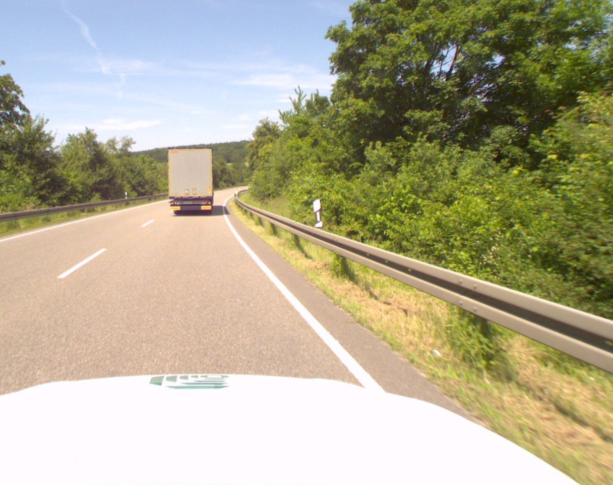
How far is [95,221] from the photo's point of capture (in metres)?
22.7

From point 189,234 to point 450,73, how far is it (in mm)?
11556

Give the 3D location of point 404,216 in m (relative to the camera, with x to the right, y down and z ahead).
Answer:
(2.40, -0.73, 14.02)

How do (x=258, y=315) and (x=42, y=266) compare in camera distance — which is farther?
(x=42, y=266)

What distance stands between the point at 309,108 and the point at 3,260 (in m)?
31.8

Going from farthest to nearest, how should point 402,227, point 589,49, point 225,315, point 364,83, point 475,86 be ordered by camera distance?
1. point 475,86
2. point 364,83
3. point 589,49
4. point 402,227
5. point 225,315

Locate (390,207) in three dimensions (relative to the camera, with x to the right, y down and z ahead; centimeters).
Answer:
(215, -99, 1453)

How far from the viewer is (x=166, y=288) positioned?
744cm

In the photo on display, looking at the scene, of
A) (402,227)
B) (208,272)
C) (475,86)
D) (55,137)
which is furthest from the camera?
(55,137)

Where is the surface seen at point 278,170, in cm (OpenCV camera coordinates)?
(-225, -519, 3635)

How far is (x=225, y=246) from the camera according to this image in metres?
13.3

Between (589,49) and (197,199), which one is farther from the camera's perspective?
(197,199)

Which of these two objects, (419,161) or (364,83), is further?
(364,83)

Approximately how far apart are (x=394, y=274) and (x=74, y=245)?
32.6ft

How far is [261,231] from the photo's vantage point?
16743mm

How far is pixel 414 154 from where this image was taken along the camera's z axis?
15419 mm

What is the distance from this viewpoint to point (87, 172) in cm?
3890

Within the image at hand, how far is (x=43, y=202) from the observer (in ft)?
94.8

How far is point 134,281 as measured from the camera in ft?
25.9

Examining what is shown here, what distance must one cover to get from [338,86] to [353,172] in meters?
4.64

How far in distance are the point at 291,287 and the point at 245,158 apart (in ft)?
220

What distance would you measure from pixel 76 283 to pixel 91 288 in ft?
1.91

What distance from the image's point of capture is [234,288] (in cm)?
759
